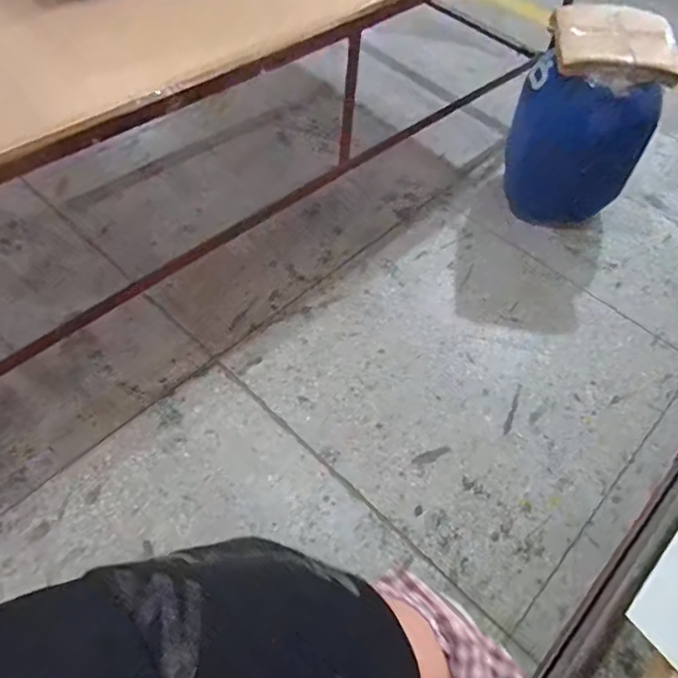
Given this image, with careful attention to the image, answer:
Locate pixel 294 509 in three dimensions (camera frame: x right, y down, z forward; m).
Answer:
(-0.105, 0.409, 1.239)

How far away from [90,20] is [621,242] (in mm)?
1625

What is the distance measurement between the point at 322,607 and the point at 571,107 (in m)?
1.615

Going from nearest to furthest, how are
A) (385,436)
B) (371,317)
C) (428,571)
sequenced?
1. (428,571)
2. (385,436)
3. (371,317)

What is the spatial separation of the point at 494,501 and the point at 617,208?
3.809 feet

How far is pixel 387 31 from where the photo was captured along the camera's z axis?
77.88 inches

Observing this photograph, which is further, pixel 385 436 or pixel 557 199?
pixel 557 199

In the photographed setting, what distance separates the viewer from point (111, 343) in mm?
1474

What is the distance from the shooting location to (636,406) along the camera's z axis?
4.560 ft

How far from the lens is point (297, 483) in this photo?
1271 mm

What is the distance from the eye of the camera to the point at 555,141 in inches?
61.75

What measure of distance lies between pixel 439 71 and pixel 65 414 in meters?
1.797

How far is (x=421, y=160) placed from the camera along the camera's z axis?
1897 mm

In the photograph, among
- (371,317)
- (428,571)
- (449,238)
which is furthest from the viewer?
(449,238)

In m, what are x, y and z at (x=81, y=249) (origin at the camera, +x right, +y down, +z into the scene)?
(-0.805, -0.277, 1.671)

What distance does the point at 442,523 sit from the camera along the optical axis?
1.231 m

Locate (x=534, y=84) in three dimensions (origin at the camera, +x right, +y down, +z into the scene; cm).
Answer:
(56.7, -73.7, 151.9)

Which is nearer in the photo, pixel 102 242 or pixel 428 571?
pixel 428 571

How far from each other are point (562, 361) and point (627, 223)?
64.4 centimetres

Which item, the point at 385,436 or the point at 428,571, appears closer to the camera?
the point at 428,571

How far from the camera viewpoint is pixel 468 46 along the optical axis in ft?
6.514

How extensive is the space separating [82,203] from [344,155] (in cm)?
90.7

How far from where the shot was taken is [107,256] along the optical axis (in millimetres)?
1667
